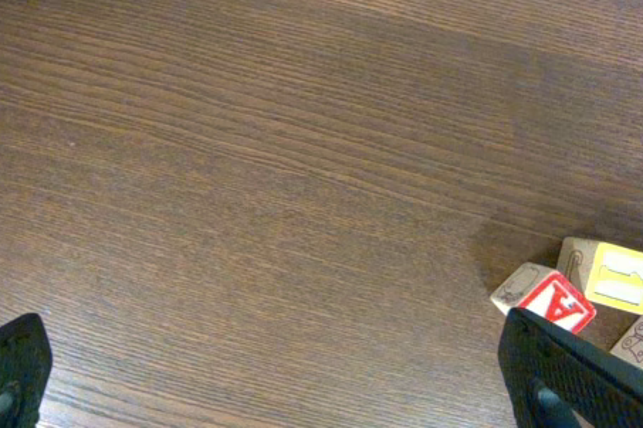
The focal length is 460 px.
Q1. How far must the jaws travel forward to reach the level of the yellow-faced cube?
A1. Measured along the approach axis, the fingertips are short of the yellow-faced cube by 4.4 inches.

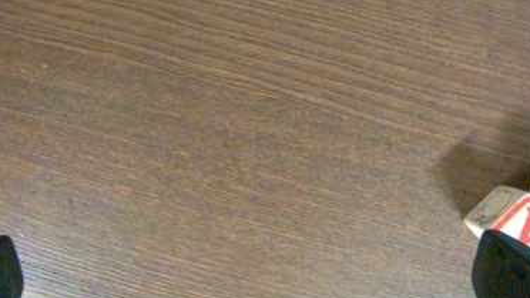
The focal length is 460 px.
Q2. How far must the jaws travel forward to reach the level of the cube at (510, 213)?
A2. Measured along the approach axis, the fingertips are short of the cube at (510, 213) by 4.3 inches.

